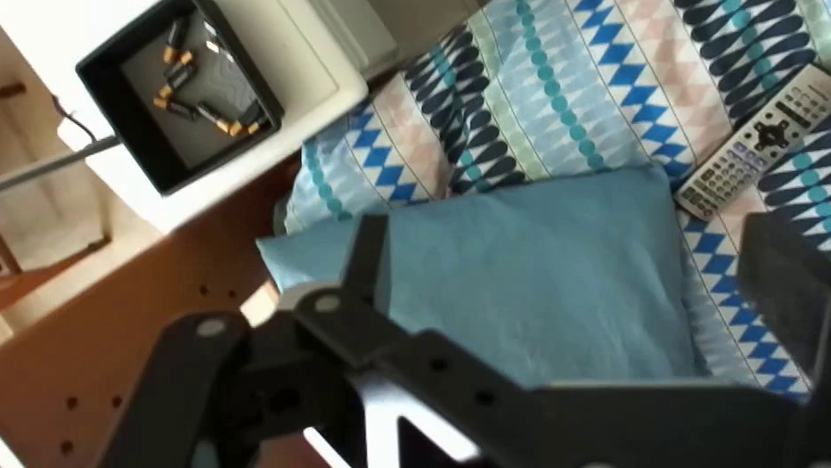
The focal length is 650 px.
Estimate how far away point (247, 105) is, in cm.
75.1
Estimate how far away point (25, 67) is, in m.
1.998
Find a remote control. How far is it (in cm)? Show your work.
Pixel: (771, 135)
Opposite edges: (742, 124), (777, 161)
Apparent span = sqrt((777 - 742)^2 + (161 - 124)^2) = 51 px
Actual span ≈ 4.9 cm
Distance = focal length * actual span / apparent span = 650 * 4.9 / 51 = 62.5 cm
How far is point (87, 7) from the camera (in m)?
0.779
